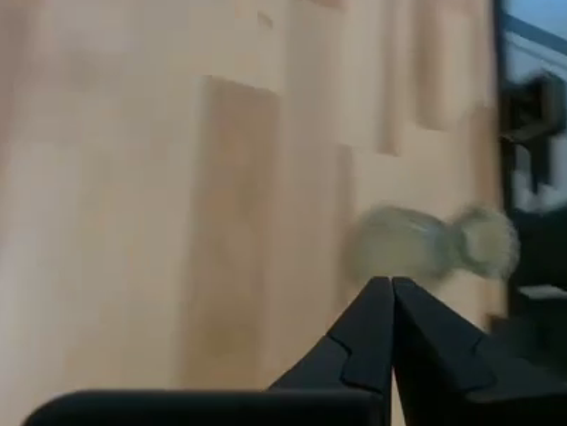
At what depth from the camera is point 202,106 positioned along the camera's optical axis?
0.300 metres

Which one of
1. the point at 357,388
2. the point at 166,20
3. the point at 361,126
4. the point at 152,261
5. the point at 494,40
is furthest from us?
the point at 494,40

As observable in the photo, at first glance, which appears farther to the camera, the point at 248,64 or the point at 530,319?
the point at 530,319

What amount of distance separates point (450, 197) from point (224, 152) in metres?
0.178

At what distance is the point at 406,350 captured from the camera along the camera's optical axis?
0.271 feet

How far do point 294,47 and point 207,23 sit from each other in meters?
0.061

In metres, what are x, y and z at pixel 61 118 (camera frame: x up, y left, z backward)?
(0.052, 0.121, -0.273)

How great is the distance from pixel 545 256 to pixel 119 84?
0.339 meters

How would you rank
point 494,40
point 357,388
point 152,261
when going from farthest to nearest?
1. point 494,40
2. point 152,261
3. point 357,388

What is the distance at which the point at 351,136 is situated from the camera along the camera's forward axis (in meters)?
0.331

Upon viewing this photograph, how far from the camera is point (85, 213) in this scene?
267 millimetres

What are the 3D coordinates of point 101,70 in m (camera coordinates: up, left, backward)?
(0.083, 0.104, -0.285)

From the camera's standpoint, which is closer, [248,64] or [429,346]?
[429,346]

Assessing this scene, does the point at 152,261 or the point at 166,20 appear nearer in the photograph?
the point at 152,261

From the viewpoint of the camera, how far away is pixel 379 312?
8.3 centimetres

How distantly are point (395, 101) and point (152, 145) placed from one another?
182 mm

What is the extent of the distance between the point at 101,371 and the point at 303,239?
13.6cm

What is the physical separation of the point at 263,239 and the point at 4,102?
0.515 feet

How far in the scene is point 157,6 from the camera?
0.304 m

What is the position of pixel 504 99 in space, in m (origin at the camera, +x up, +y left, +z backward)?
(0.098, -0.190, -0.373)

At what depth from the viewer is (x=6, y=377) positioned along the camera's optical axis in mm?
242

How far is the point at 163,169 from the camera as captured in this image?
0.285m

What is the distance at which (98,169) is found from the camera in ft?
0.899
